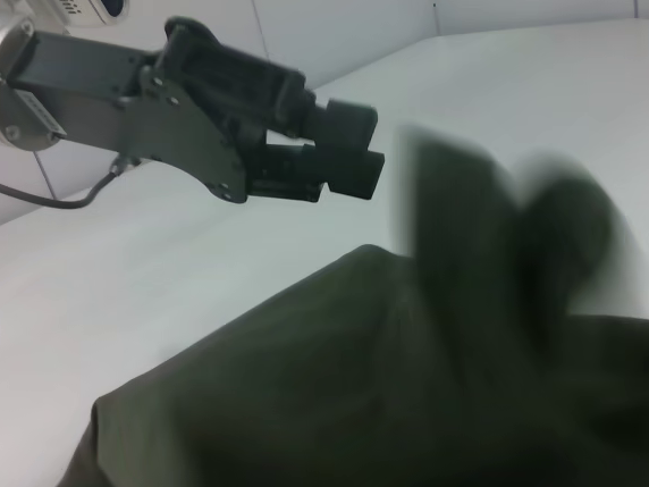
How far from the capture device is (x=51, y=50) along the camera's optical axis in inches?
13.22

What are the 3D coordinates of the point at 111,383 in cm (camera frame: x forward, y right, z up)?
(44.4, -13.5, -8.9)

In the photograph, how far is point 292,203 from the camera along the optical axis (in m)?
0.663

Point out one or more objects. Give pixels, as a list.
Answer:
- shirt (345, 404)

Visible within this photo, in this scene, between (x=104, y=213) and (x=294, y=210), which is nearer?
(x=294, y=210)

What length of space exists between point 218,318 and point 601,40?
0.728 m

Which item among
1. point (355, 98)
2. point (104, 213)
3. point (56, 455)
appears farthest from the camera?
point (355, 98)

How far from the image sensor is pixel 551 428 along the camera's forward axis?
0.296 m

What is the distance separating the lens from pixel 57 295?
602 mm

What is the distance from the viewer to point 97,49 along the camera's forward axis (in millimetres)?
333

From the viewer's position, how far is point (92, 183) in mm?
933

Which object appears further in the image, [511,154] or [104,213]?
[104,213]

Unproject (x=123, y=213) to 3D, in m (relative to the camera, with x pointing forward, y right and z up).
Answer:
(0.769, -0.223, 0.033)

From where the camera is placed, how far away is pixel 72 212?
81.9 centimetres

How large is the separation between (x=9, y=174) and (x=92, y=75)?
0.608 meters

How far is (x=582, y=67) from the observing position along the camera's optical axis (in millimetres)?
850

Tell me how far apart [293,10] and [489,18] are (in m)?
0.347
